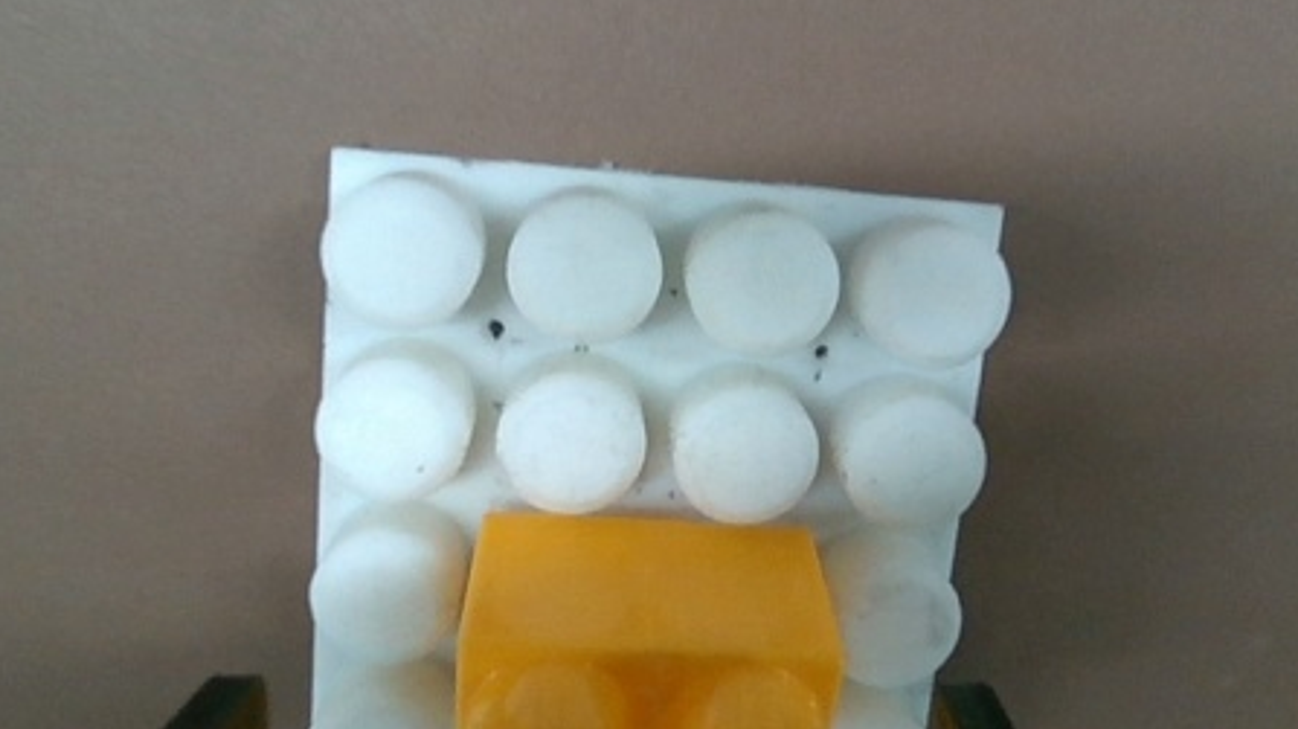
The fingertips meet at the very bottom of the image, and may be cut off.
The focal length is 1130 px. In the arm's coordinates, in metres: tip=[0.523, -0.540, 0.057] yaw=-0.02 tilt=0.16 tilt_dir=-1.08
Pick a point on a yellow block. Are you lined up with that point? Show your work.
Yellow block: pixel (651, 660)
Going straight down, the gripper lands at: (604, 653)
Offset right in the picture ≈ 0.008 m
Offset up in the picture ≈ -0.002 m
Picture right, in the arm's axes = (cos(yaw), sin(yaw)) = (cos(-0.02), sin(-0.02)) = (1.000, -0.020)
Picture up, in the arm's axes = (-sin(yaw), cos(yaw)) = (0.020, 1.000)
Move = offset right · picture right + offset up · picture up = 0.008 · (1.000, -0.020) + (-0.002) · (0.020, 1.000) = (0.008, -0.002) m
Target = tip + move = (0.523, -0.540) + (0.008, -0.002) = (0.531, -0.542) m
Distance to move = √(0.008² + (-0.002)²) = 0.008 m
Lined up (within 0.02 m)? 0.008 < 0.02, so yes
